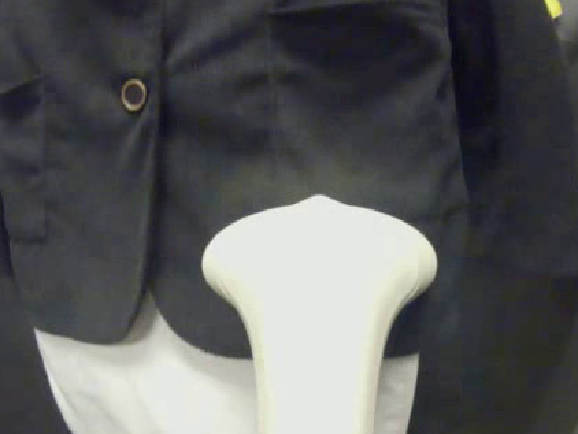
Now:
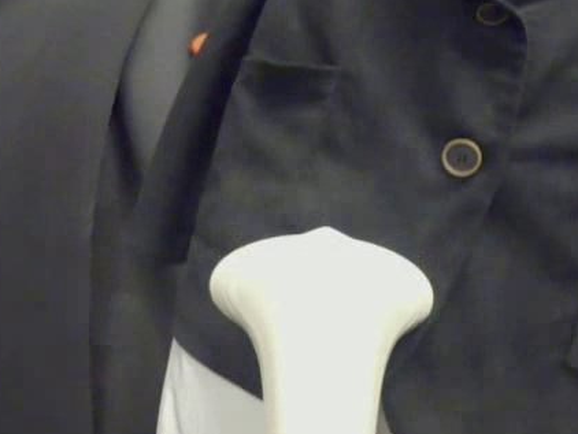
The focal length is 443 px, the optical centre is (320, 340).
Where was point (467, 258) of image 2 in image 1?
[160, 167]
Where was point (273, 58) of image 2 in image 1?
[4, 85]
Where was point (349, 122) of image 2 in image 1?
[60, 108]
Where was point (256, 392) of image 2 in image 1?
[85, 335]
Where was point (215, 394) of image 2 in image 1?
[66, 349]
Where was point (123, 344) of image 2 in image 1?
hidden
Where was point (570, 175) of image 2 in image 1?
[221, 64]
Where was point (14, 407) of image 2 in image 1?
out of view
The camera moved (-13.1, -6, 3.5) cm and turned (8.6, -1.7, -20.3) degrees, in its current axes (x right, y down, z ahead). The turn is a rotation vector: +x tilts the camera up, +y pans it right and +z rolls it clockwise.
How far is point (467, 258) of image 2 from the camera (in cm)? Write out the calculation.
In image 1: (160, 167)
Lens distortion: too large to triangulate
Estimated depth ≈ 23.8 cm
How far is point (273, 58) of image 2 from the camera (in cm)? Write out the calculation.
In image 1: (4, 85)
Lens distortion: too large to triangulate
Estimated depth ≈ 24.6 cm
